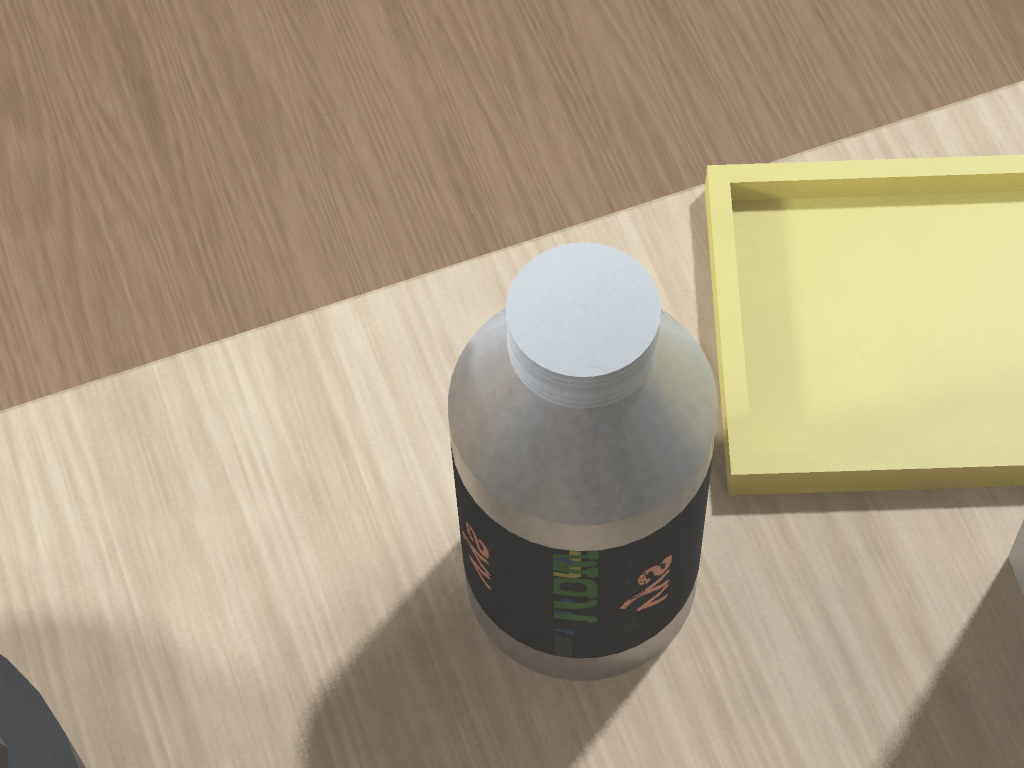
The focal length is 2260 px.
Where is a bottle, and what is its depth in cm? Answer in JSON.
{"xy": [582, 466], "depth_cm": 45.1}
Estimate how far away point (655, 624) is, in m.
0.519
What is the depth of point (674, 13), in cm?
158.7
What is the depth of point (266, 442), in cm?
56.8
